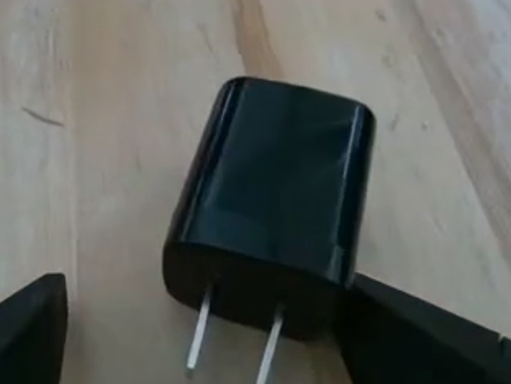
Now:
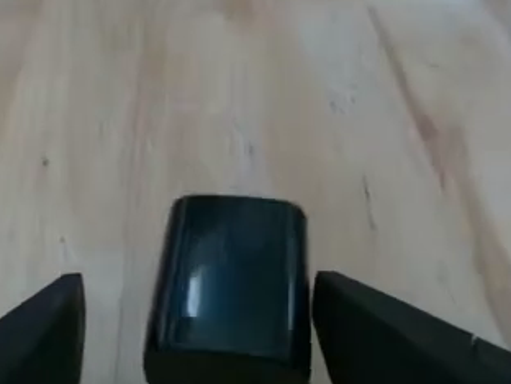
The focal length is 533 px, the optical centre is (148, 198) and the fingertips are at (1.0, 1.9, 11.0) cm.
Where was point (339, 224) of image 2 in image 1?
[118, 0]
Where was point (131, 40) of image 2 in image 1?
out of view
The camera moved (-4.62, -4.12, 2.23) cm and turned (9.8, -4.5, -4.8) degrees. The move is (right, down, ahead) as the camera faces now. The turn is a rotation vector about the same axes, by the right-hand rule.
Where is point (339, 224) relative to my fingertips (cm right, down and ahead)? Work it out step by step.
Same point in image 1: (118, 0)
Lens distortion: small
Corrected for the turn = (118, 0) rotated by (-9.8, 4.5, 4.8) degrees = (173, 98)
Shift in x = 173 - 339 = -166 px
Pixels from centre = 173 - 148 = 25 px
Depth = (focal length * move right - pixels from centre * move ahead) / shift = (533 * (-4.62) - 25 * 2.23) / (-166) = (-2462.46 - 55.75) / (-166) = -2518.21 / (-166) = 15.2 cm
Right of the camera = (x - centre x) * depth / focal length = (339 - 148) * 15.2 / 533 = 5.4 cm
Down from the camera = (y - centre y) * depth / focal length = (224 - 198) * 15.2 / 533 = 0.7 cm
Offset = (right, down, depth) - fingertips = (5.4, 0.7, 15.2) - (1.0, 1.9, 11.0) = (4.4, -1.2, 4.2) cm
Would the fingertips close on that exact spot? no
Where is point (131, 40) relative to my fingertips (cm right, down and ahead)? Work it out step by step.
Same point in image 1: out of view, so can't triangulate
Estimated depth: about 21.8 cm
Right of the camera = (x - centre x) * depth / focal length = (131 - 148) * 21.8 / 533 = -0.7 cm
Down from the camera = (y - centre y) * depth / focal length = (40 - 198) * 21.8 / 533 = -6.5 cm
Offset = (right, down, depth) - fingertips = (-0.7, -6.5, 21.8) - (1.0, 1.9, 11.0) = (-1.7, -8.4, 10.8) cm
Would the fingertips close on that exact spot? no
